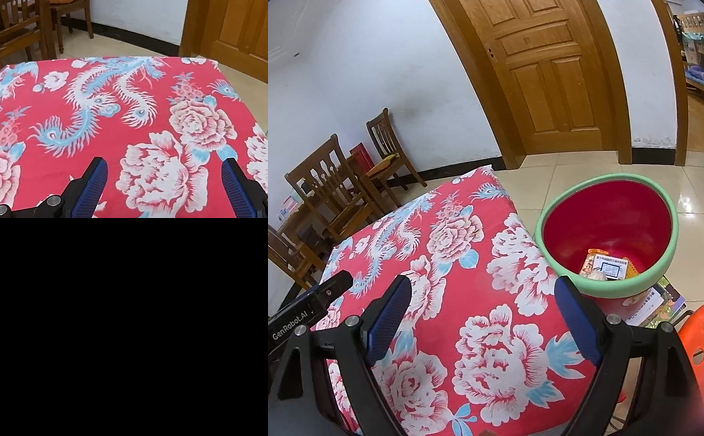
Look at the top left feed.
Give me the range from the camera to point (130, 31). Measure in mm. 1746 mm
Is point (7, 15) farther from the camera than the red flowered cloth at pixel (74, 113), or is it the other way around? point (7, 15)
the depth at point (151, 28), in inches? 63.5 in
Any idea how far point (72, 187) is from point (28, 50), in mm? 1665 mm
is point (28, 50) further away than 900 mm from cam yes
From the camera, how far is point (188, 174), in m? 0.250 m
